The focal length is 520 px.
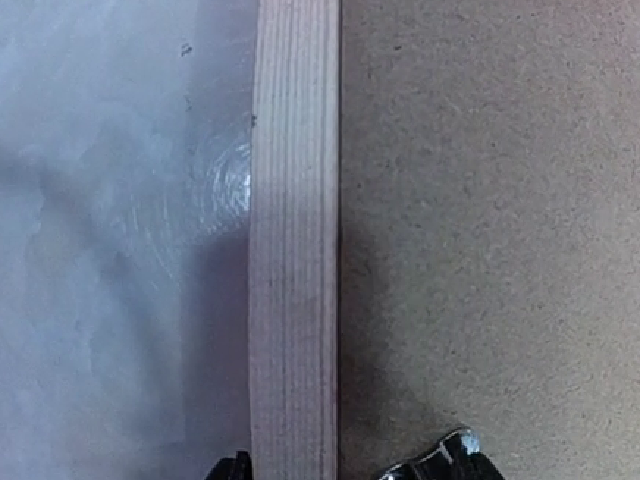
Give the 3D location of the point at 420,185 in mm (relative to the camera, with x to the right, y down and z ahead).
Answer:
(21, -11, 106)

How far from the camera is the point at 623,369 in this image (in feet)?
0.356

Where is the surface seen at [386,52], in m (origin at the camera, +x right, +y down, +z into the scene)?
(0.014, -0.041, 0.107)

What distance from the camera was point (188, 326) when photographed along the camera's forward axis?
10.4 cm

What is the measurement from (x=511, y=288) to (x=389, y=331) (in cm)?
2.8

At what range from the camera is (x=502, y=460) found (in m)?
0.106

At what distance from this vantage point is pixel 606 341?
10.8 centimetres

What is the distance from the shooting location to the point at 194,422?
10.4 cm

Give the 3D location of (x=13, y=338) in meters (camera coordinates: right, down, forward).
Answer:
(-0.068, 0.022, 0.100)

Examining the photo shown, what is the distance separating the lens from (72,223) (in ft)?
0.336

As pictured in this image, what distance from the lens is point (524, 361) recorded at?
0.106 metres

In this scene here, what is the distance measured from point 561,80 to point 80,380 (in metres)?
0.129

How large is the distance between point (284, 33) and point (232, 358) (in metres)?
0.069

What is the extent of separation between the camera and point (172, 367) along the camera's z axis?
103 millimetres

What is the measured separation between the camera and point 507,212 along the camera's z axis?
0.107 meters

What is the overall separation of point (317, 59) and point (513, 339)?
73 mm

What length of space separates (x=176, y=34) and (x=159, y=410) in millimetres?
81

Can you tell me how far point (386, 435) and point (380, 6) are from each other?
0.306 feet
